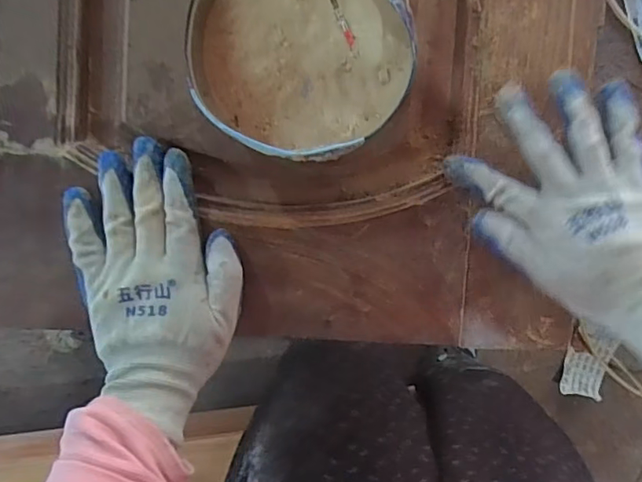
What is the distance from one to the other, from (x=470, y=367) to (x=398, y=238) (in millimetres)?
501

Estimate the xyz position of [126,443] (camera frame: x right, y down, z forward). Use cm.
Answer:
(-11.2, 11.8, 32.6)

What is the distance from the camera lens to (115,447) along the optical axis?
0.33 metres

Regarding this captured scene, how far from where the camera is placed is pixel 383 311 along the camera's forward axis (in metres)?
0.40

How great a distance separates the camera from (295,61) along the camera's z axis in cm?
37.8

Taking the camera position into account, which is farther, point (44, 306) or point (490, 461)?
point (490, 461)

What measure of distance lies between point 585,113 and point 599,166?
0.120ft

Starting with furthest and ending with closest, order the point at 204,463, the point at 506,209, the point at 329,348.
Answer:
the point at 204,463
the point at 329,348
the point at 506,209

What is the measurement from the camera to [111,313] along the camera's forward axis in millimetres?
379

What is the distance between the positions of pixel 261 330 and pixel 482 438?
0.32m

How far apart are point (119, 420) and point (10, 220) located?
0.17 m

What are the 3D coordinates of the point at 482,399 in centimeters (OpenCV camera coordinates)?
(21.0, 20.5, 65.8)

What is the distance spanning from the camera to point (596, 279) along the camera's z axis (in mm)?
318

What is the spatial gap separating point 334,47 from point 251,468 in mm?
408

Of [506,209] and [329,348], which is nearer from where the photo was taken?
[506,209]

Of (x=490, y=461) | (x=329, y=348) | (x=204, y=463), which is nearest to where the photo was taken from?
(x=490, y=461)

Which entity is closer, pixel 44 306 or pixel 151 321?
pixel 151 321

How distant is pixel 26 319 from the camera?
1.353 ft

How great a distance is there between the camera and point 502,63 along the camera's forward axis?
14.67 inches

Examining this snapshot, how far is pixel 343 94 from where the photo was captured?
38.0 cm

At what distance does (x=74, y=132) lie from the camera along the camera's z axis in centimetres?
39.8

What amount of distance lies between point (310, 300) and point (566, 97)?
234 mm

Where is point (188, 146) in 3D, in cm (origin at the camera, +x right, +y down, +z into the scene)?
(-9.6, -7.1, 39.9)
